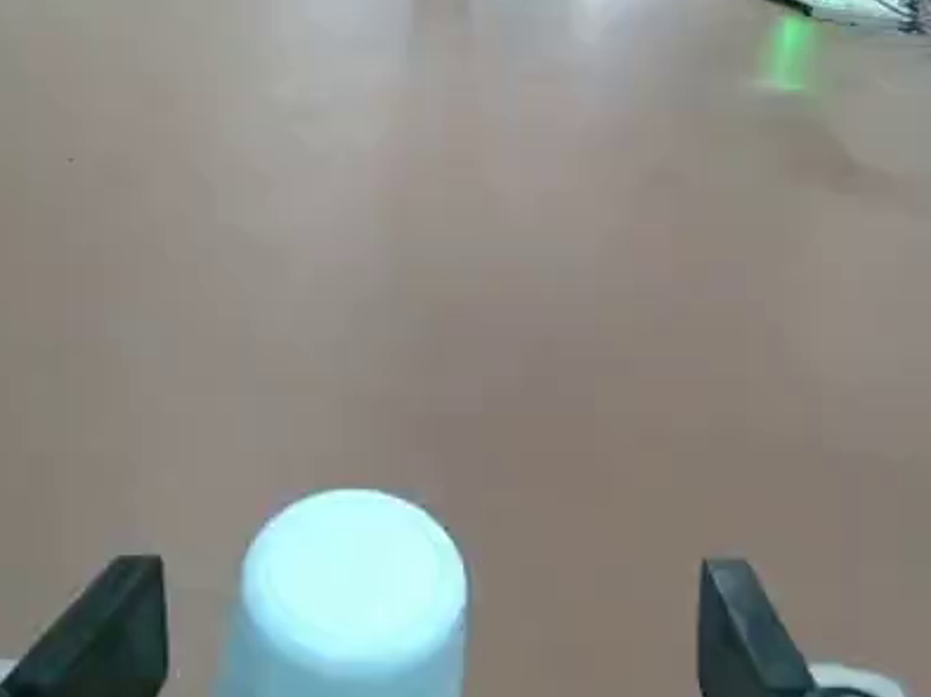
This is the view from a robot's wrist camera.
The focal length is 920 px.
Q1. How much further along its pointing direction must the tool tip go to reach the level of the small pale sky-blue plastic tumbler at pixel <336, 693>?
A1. Roughly 6 centimeters

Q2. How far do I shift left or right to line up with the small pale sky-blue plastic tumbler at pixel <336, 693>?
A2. 3 centimeters left

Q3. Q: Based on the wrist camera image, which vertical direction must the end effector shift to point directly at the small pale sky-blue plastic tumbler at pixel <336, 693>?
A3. Down

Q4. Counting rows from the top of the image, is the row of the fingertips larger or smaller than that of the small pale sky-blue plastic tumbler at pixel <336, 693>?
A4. Smaller

